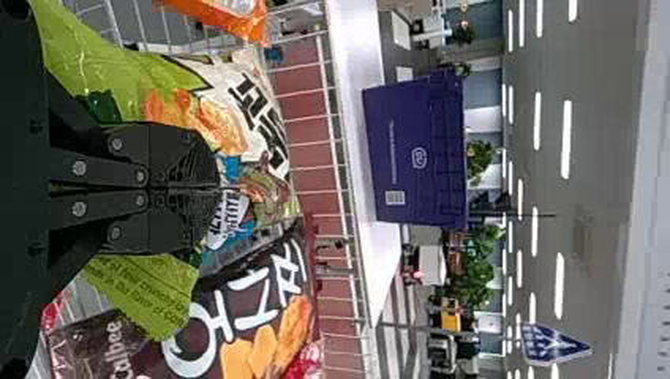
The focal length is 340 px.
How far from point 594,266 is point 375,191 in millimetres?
4562

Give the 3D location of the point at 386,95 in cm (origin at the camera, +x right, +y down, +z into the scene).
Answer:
(17.0, -30.8, 113.9)

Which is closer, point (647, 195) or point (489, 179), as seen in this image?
point (647, 195)

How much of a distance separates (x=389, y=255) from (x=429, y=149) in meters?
0.572

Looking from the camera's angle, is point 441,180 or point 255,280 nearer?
point 255,280

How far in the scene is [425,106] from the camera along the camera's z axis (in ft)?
3.594

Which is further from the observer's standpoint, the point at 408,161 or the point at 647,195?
the point at 408,161

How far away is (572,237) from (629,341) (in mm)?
5722

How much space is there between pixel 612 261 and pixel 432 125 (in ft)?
13.592

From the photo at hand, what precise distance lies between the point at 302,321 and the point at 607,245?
4912 mm

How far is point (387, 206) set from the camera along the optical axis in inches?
49.79

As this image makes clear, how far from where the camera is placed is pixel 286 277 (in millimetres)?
306

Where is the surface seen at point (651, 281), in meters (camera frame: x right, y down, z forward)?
(0.272, 0.081, 0.292)

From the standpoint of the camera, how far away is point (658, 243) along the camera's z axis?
0.283m

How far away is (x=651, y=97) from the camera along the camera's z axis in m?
0.259

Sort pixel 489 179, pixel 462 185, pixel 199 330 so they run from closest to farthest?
pixel 199 330, pixel 462 185, pixel 489 179

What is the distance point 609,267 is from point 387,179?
4.219 metres

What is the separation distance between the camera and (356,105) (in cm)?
110.7

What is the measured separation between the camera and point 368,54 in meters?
1.238

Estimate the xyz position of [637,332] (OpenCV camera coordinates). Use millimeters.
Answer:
(273, 130, 306)

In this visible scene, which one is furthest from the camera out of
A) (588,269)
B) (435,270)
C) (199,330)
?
(435,270)

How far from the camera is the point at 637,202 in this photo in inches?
11.03

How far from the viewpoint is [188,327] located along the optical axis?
0.215 m
